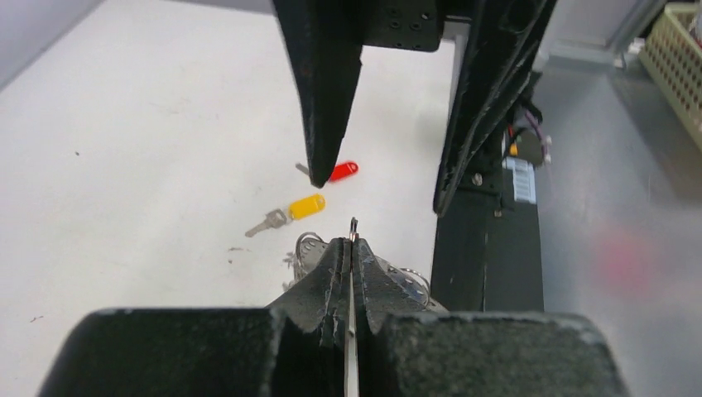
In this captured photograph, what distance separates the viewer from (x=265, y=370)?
0.102ft

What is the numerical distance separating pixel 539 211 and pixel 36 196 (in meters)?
0.627

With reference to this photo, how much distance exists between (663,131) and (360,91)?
478mm

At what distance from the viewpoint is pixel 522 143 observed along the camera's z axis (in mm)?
527

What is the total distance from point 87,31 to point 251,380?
32.11 inches

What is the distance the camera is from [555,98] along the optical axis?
0.585 m

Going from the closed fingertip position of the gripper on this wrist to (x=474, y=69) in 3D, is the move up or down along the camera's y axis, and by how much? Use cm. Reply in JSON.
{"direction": "up", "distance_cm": 6.3}

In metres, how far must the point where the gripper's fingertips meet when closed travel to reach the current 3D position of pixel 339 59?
0.082

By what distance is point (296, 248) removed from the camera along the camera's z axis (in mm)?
397

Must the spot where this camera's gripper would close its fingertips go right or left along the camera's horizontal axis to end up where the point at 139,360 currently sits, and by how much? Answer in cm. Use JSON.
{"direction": "left", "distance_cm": 1.7}

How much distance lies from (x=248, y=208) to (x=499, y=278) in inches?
11.96

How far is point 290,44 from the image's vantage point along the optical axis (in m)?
0.131

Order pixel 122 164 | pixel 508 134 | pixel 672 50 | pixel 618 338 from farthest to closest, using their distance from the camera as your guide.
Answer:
pixel 672 50 → pixel 508 134 → pixel 122 164 → pixel 618 338

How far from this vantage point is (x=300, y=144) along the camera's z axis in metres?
0.498

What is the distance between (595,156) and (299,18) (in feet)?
1.766

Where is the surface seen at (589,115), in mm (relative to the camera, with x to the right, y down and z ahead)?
(373, -141, 568)

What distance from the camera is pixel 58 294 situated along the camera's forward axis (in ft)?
1.213

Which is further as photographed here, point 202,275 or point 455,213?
point 455,213

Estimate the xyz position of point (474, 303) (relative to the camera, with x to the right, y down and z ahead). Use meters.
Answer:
(0.128, 0.107, 0.384)

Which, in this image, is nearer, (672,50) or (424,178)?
(424,178)

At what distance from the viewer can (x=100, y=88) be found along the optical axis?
1.785 feet

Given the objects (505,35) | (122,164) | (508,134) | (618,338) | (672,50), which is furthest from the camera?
(672,50)

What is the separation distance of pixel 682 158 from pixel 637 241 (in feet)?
0.640

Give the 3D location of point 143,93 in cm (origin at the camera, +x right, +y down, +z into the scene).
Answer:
(-32.2, -16.7, 54.2)

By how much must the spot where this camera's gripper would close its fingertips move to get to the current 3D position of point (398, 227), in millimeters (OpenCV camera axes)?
(53, 10, 281)

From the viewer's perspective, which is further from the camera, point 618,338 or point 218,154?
point 218,154

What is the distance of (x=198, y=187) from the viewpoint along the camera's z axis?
451mm
